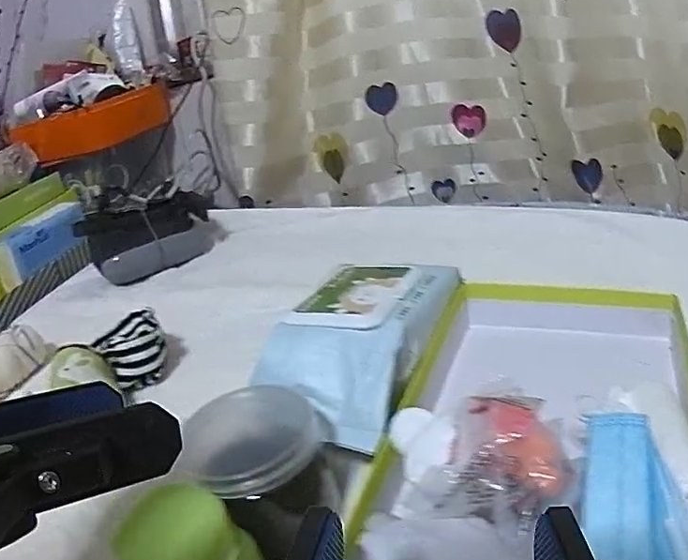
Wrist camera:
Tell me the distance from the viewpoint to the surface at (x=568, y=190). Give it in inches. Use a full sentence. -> In camera coordinates, the surface at (x=568, y=190) has a depth of 29.3 in.
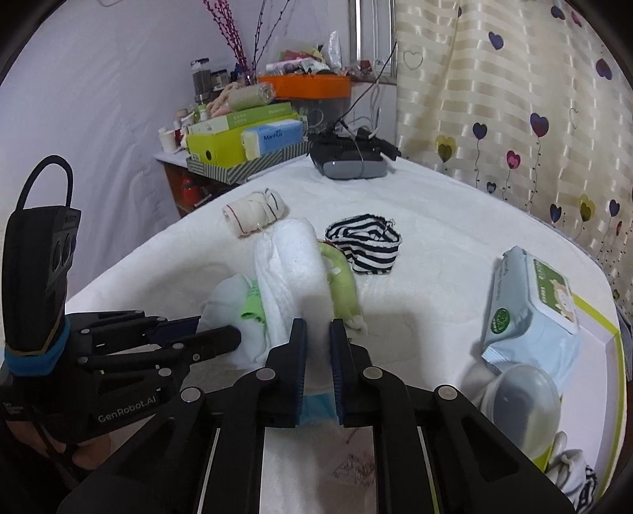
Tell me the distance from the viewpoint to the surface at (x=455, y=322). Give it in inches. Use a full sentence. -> In camera coordinates, the surface at (x=455, y=322) has a depth of 7.9 in.
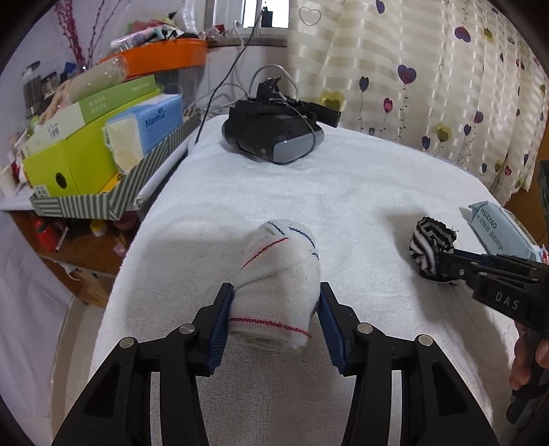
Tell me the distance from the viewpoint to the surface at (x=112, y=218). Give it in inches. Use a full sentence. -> In camera coordinates, the surface at (x=112, y=218) has a depth of 7.2 in.
